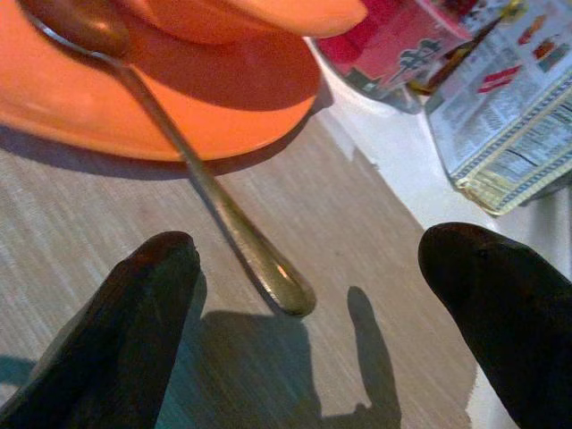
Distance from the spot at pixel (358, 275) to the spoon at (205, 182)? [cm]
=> about 9.1cm
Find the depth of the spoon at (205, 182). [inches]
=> about 5.7in
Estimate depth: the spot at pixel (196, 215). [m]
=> about 0.145m
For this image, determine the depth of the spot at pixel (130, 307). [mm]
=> about 65mm
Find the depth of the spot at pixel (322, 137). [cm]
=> about 23.6cm
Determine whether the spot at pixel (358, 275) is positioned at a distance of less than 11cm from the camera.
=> no
